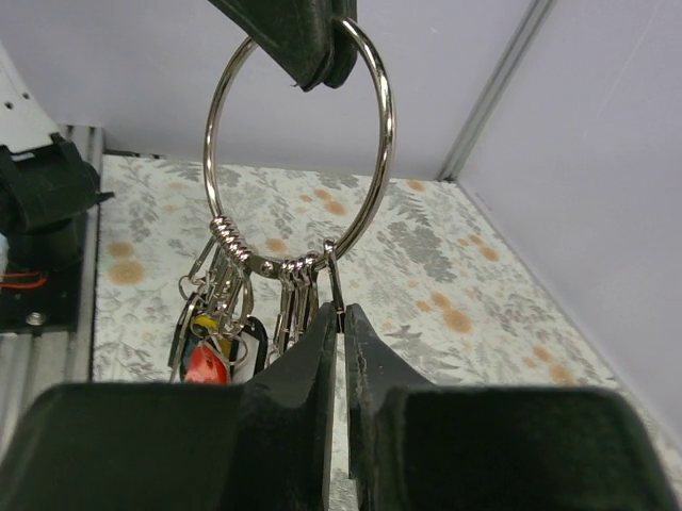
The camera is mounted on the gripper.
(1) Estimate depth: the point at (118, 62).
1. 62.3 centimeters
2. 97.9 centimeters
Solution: 1
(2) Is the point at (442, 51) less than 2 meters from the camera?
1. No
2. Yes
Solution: 2
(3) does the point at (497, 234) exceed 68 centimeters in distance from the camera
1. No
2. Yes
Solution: 2
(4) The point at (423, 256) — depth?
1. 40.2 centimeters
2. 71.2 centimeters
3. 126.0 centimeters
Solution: 2
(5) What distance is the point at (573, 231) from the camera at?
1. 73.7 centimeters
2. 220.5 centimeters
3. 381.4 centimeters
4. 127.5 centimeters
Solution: 1
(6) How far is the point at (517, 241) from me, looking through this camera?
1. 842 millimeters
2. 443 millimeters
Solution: 1
